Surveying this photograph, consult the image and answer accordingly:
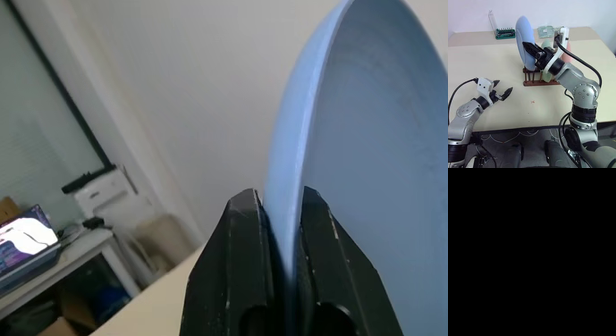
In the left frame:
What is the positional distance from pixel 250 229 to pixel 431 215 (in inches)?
6.21

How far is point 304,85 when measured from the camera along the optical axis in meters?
0.081

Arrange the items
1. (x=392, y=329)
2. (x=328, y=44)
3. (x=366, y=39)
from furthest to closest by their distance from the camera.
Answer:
1. (x=366, y=39)
2. (x=328, y=44)
3. (x=392, y=329)

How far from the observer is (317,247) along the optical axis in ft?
0.213

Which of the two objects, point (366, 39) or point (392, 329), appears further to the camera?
point (366, 39)

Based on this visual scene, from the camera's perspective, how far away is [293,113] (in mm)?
79

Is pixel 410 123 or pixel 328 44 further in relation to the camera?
pixel 410 123

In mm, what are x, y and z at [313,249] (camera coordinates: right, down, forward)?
(17, 15, 64)

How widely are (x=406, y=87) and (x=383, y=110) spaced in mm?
23

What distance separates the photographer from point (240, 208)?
0.251 ft

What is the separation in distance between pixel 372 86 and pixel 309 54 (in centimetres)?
7.7

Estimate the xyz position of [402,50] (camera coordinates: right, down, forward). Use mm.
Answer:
(82, -54, 160)

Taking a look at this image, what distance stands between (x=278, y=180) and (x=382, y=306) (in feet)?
0.103

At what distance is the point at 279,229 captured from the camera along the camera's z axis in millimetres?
70

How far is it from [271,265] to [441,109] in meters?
0.171

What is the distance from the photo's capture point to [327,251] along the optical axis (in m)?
0.064

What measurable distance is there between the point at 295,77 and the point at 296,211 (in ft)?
0.131

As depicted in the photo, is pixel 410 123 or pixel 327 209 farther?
pixel 410 123

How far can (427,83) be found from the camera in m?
0.179

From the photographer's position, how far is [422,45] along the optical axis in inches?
6.47

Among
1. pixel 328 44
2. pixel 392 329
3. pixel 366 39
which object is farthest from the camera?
pixel 366 39

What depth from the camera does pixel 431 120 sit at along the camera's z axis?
0.188 meters

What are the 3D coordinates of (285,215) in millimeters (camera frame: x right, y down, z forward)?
(12, 9, 70)
